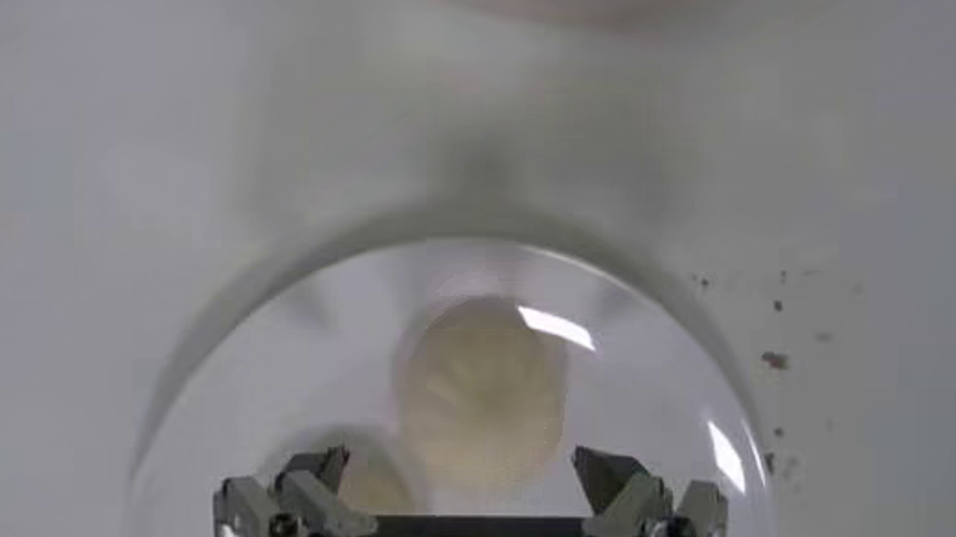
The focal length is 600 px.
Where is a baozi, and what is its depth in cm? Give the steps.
Pixel: (480, 392)
Edges: (481, 298), (481, 491)
Size in pixels = 491 - 298 = 193 px
Actual size ≈ 9.7 cm
Depth = focal length · actual size / size in pixels = 600 · 9.7 / 193 = 30.2 cm
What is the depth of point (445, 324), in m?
0.290
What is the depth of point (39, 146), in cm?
28.2
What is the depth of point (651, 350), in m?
0.296
